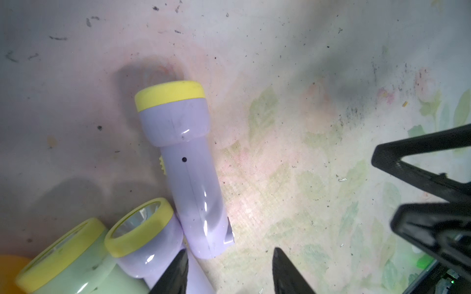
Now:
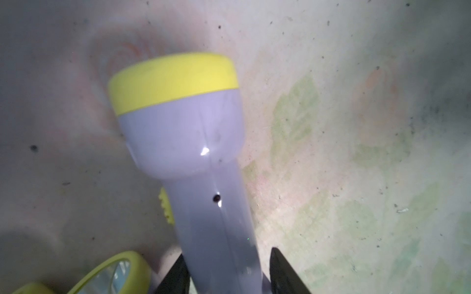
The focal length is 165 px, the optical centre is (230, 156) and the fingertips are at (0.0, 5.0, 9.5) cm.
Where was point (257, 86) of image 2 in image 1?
[238, 93]
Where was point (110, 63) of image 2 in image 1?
[150, 77]
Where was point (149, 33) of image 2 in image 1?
[173, 61]
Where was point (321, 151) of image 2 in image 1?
[282, 135]
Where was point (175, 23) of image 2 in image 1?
[189, 55]
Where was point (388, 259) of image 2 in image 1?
[336, 217]
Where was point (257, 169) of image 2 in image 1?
[240, 146]
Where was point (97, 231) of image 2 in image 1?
[134, 186]
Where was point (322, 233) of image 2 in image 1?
[287, 194]
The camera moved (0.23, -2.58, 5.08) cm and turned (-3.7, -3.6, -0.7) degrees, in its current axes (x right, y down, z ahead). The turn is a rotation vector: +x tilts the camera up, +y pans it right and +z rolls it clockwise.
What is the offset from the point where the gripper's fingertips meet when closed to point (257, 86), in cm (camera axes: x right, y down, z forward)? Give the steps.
In image 1: (238, 93)
Lens distortion: small
With the camera's turn undone = (238, 93) rotated by (3.7, 3.6, 0.7) degrees = (250, 80)
Parallax in x = 250 - 257 = -7 px, too small to triangulate
Estimated depth ≈ 9.1 cm
Right of the camera ≈ 1.5 cm
Down from the camera ≈ -3.6 cm
Offset = (right, down, depth) - fingertips = (1.5, -3.6, 9.1) - (0.0, 5.0, 9.5) = (1.5, -8.6, -0.4) cm
Would the fingertips close on that exact spot? no
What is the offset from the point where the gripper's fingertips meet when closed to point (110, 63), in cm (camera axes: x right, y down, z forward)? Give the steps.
In image 1: (150, 77)
Lens distortion: small
With the camera's turn undone = (150, 77) rotated by (3.7, 3.6, 0.7) degrees = (161, 65)
Parallax in x = 161 - 110 = 51 px
Pixels from centre = 161 - 230 = -69 px
Depth = (focal length · move right - pixels from centre · move ahead) / parallax = (165 · 0.23 - (-69) · 5.08) / 51 = (37.95 - (-350.52)) / 51 = 388.47 / 51 = 7.6 cm
Right of the camera ≈ -5.5 cm
Down from the camera ≈ -4.1 cm
Offset = (right, down, depth) - fingertips = (-5.5, -4.1, 7.6) - (0.0, 5.0, 9.5) = (-5.5, -9.1, -1.9) cm
Would the fingertips close on that exact spot? no
